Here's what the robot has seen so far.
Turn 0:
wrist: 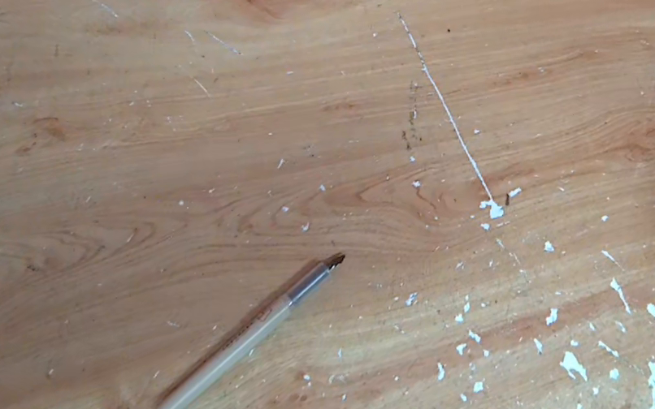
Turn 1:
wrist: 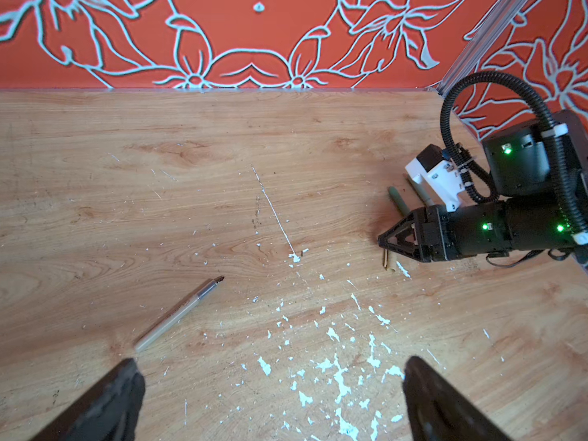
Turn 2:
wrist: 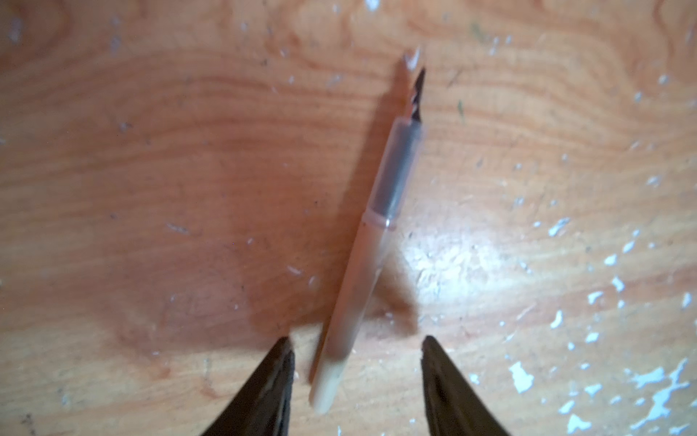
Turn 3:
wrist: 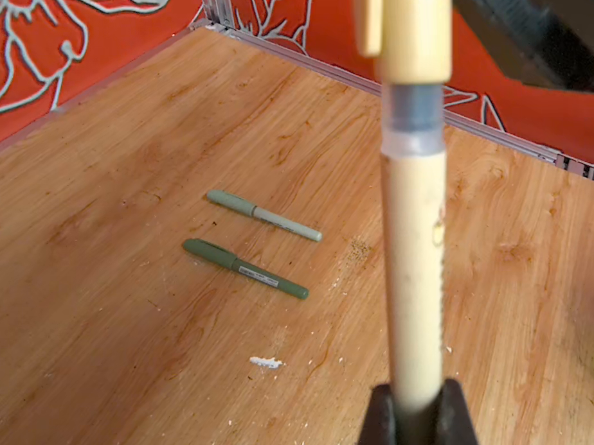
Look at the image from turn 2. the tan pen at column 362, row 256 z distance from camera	8 centimetres
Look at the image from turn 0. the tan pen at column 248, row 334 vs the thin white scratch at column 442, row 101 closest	the tan pen
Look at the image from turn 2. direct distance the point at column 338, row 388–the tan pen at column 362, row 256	6 centimetres
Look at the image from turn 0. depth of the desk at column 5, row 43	43 centimetres
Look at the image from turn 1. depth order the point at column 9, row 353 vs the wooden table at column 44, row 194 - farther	the wooden table at column 44, row 194
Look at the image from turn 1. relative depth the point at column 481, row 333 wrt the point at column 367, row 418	10 centimetres
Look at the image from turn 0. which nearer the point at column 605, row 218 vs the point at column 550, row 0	the point at column 605, row 218
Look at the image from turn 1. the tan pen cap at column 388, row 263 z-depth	44 centimetres
